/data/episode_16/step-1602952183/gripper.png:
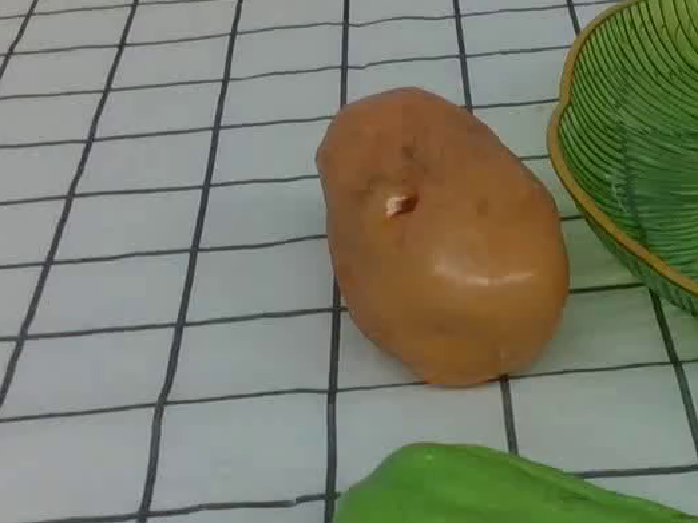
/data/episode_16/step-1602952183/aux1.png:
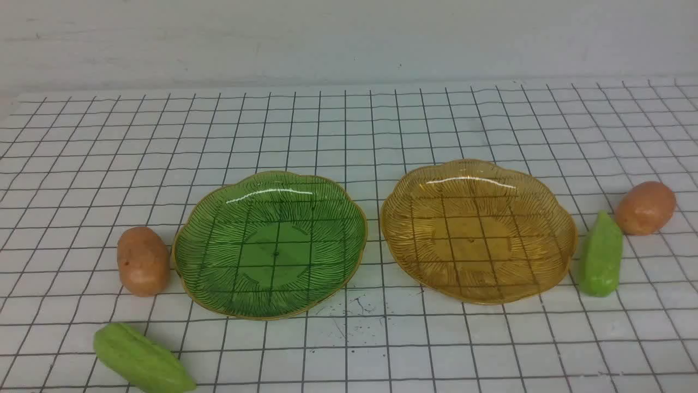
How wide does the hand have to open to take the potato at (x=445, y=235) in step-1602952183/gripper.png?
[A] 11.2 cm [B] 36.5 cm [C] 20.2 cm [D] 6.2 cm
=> D
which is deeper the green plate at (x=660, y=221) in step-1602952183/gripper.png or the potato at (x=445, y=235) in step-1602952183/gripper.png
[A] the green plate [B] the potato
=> A
